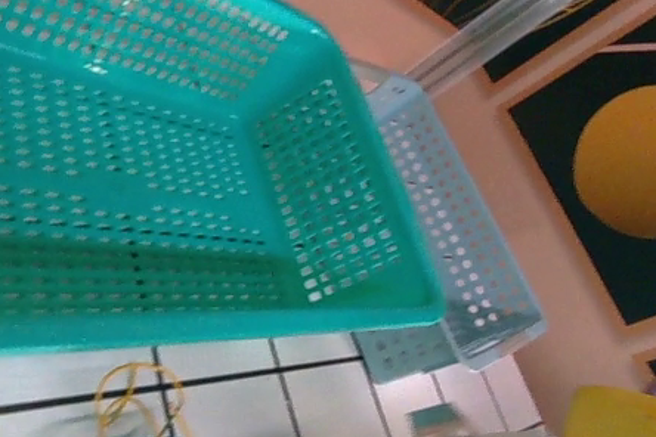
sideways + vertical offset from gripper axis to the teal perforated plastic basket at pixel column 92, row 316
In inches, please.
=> left 2.5 and down 2.2
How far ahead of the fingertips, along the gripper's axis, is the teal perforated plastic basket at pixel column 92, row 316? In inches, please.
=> 3.8
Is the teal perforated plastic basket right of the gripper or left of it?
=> left
